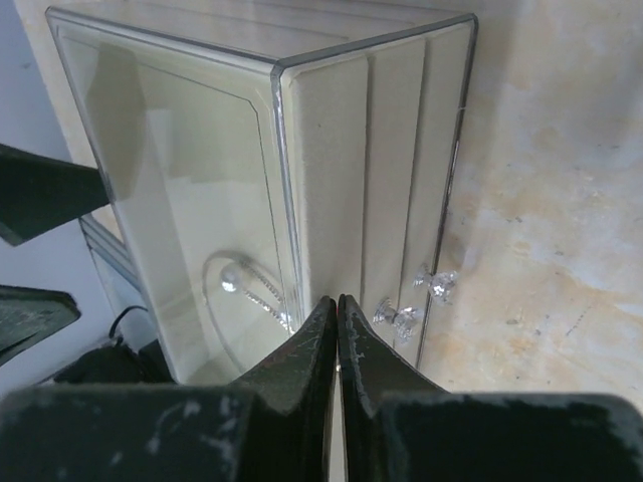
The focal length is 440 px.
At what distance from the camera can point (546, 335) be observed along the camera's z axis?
20.4 cm

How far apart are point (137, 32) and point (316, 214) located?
0.087 metres

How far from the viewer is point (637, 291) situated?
165mm

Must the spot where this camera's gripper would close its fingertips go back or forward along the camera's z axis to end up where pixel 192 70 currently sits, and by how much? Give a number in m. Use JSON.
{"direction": "back", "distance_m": 0.018}

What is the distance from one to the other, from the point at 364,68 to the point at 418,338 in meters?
0.181

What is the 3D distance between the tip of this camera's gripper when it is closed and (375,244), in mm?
28

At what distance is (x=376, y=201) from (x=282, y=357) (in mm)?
75

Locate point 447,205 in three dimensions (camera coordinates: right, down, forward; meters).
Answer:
(0.062, -0.017, 0.209)

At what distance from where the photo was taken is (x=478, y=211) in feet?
0.654

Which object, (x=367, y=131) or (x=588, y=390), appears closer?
(x=367, y=131)

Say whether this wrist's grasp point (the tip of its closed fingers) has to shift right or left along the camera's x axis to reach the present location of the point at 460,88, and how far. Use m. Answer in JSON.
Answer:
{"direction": "right", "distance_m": 0.049}

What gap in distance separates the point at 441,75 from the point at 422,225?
6.5cm

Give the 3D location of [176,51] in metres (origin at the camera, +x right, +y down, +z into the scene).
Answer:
(-0.043, -0.056, 0.131)

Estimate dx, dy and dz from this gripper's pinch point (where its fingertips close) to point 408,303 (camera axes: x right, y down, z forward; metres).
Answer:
(0.038, 0.010, 0.064)

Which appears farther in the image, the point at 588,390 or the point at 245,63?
the point at 588,390

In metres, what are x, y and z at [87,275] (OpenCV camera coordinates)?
(-0.397, 0.059, 0.762)

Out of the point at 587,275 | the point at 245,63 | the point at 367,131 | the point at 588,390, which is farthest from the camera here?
the point at 588,390

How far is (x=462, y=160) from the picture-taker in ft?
0.636

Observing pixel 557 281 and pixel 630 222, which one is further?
pixel 557 281

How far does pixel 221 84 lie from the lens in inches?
4.82

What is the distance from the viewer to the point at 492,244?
0.663 feet

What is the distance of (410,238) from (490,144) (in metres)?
0.053

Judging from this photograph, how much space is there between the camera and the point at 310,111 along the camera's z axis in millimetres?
109

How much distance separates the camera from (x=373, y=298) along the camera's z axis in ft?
0.584

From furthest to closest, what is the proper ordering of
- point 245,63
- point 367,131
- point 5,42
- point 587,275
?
1. point 5,42
2. point 587,275
3. point 367,131
4. point 245,63

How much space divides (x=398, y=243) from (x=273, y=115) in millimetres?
86

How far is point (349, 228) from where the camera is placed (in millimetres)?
144
